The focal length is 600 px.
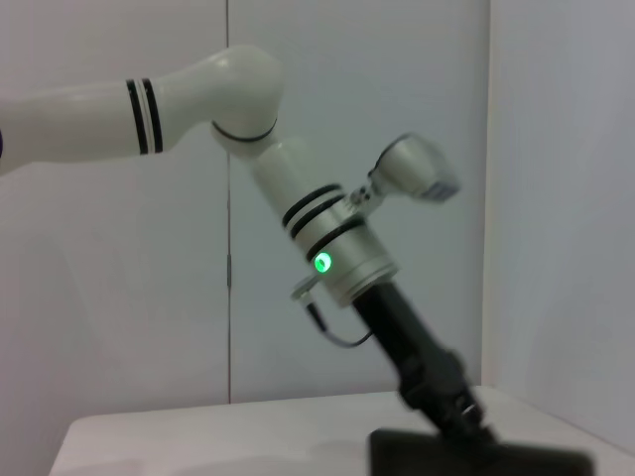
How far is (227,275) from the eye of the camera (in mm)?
794

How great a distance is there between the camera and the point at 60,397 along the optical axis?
0.750 m

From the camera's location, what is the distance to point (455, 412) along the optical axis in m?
0.432

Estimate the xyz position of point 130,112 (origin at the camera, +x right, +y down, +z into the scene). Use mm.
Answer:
(-138, -91, 431)

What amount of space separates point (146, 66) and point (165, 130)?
34.7 centimetres

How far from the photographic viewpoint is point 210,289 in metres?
0.789

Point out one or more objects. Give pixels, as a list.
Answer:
- case [475,458]

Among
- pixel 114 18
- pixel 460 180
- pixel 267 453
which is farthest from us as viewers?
pixel 460 180

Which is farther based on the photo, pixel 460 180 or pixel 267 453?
pixel 460 180

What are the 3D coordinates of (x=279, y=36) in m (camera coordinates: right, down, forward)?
(-0.059, -0.267, 0.789)

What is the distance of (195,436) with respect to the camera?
0.670 metres

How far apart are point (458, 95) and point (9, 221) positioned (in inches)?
24.14

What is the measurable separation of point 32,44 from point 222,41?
22.4 centimetres

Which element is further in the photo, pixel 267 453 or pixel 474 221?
pixel 474 221

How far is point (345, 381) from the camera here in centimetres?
84.6

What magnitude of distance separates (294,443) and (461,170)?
45.2cm

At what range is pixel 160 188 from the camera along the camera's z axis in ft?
2.510

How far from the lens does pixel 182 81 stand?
0.446m
